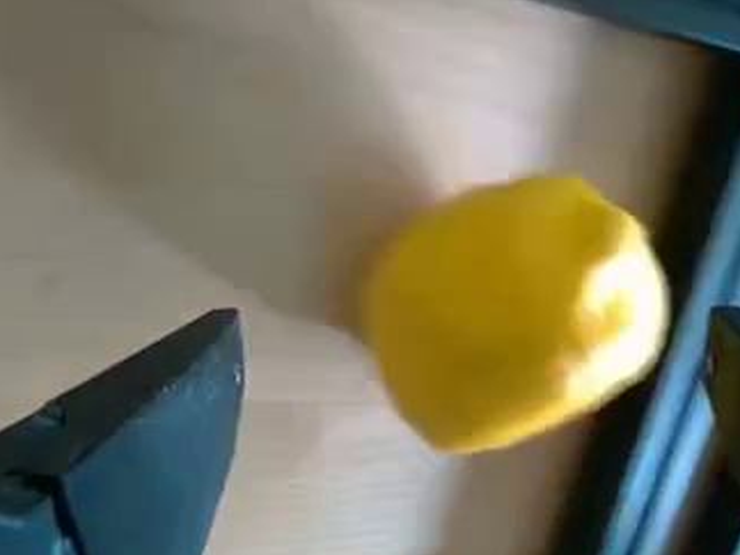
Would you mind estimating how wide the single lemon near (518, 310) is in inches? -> ~2 inches.
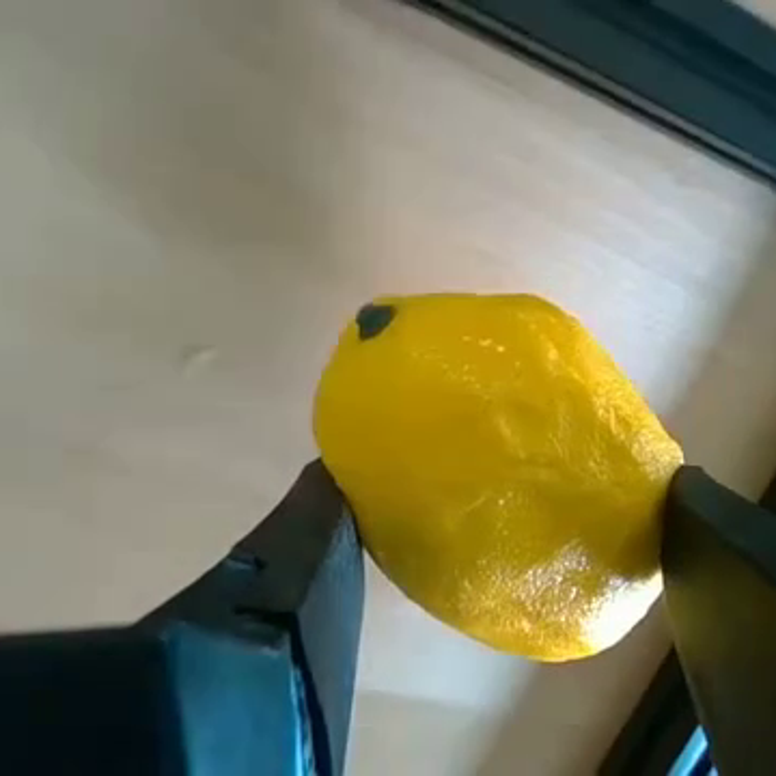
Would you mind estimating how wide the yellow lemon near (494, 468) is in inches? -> ~2 inches.
